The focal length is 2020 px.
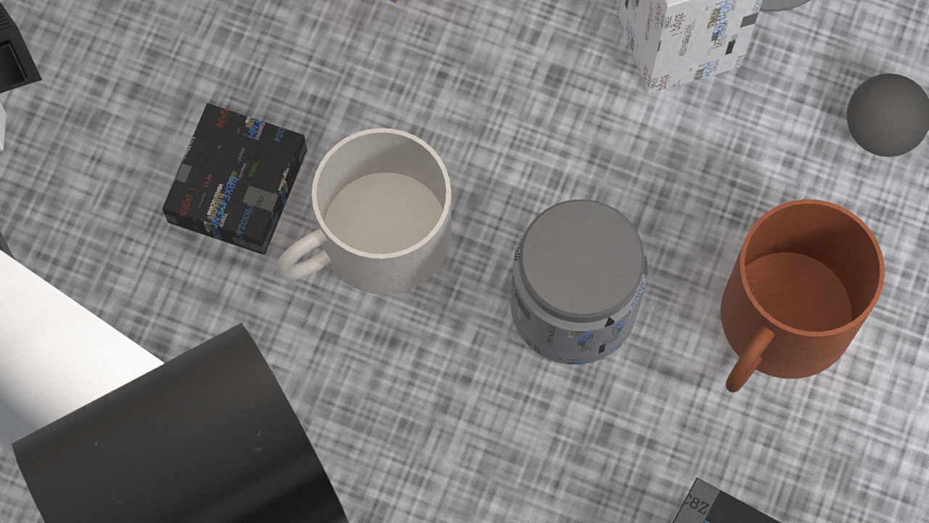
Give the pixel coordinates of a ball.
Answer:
[888,115]

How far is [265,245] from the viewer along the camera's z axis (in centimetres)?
136.3

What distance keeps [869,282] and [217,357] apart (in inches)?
29.74

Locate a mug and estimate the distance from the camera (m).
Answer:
[377, 213], 1.377 m

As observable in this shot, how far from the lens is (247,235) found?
1.34 meters

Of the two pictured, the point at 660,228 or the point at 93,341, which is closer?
the point at 93,341

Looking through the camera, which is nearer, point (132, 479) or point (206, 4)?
point (132, 479)

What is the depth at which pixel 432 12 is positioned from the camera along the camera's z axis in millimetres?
1429

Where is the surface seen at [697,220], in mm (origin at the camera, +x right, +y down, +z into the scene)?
(160, -28, 1380)

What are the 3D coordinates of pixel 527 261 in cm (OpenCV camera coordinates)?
(3.9, 0.0, 126.1)

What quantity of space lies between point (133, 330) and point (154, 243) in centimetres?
6.3

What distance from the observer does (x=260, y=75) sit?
1414mm

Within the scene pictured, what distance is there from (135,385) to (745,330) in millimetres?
735

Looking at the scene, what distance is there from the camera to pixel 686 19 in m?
1.31

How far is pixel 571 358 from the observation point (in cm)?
132.7

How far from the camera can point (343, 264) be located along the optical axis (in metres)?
1.33

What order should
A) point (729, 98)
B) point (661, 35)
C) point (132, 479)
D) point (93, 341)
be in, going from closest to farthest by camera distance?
point (132, 479) → point (93, 341) → point (661, 35) → point (729, 98)

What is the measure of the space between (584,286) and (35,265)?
0.38 m

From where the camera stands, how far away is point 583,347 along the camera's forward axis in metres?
1.30
